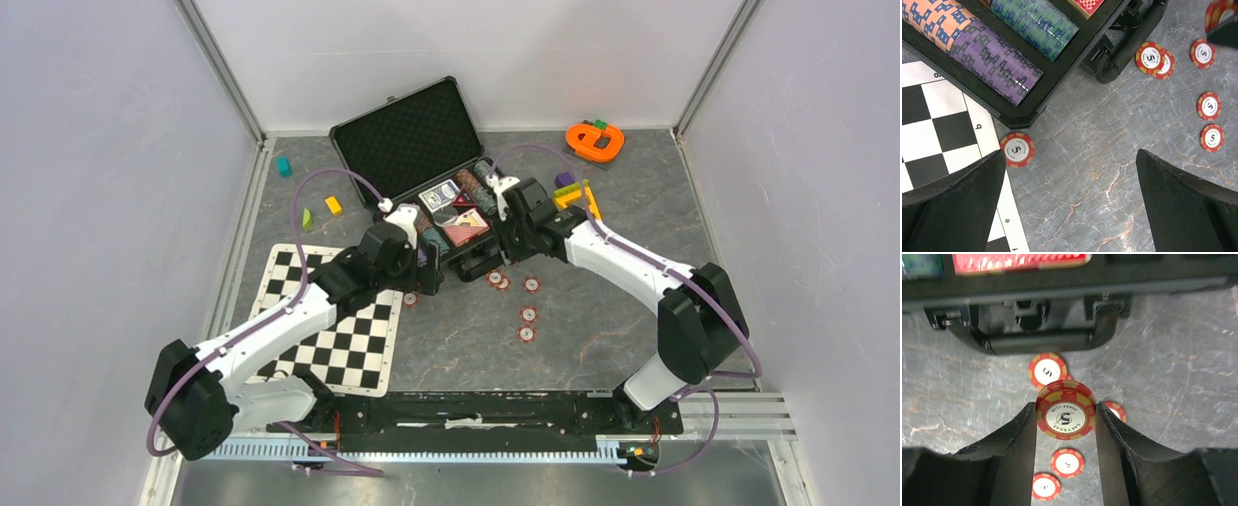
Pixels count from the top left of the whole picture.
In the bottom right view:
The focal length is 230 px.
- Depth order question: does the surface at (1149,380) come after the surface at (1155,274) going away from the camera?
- yes
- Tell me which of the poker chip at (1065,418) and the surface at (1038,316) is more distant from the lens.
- the surface at (1038,316)
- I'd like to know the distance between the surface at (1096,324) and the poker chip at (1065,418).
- 8.3 centimeters
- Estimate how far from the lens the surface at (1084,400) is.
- 14.0 centimeters
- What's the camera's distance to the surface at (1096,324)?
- 18.5 centimeters
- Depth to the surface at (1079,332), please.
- 20.3 centimeters
